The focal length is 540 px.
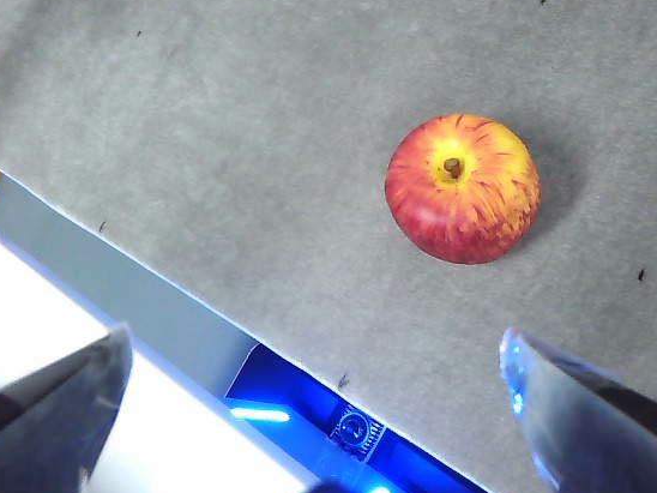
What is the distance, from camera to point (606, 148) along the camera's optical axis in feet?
0.943

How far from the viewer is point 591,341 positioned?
270 mm

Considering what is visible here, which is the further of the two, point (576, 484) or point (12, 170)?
point (12, 170)

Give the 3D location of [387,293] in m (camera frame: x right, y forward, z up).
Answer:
(0.034, 0.314, -0.027)

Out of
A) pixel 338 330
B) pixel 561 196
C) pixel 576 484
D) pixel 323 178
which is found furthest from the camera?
pixel 323 178

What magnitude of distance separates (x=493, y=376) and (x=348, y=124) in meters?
0.175

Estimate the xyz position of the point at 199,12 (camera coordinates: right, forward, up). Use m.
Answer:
(-0.100, 0.417, 0.182)

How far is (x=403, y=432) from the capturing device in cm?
29.3

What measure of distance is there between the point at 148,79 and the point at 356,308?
252 mm

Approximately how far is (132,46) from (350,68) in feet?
0.646

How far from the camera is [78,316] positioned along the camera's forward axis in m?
0.400

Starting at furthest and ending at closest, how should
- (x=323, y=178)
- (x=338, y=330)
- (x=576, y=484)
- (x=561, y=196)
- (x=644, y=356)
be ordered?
(x=323, y=178) > (x=338, y=330) > (x=561, y=196) > (x=644, y=356) > (x=576, y=484)

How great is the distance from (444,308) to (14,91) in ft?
1.388

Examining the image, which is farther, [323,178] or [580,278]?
[323,178]

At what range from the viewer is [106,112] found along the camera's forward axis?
0.430 meters

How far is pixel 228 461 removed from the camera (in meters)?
0.329

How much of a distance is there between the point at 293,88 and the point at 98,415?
0.312 meters

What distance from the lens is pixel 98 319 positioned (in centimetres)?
39.5

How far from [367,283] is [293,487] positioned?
0.123 meters

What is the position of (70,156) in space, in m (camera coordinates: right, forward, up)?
(-0.208, 0.433, 0.072)

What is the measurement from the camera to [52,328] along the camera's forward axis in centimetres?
40.6

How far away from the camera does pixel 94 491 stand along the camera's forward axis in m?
0.067

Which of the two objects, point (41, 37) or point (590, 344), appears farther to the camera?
point (41, 37)
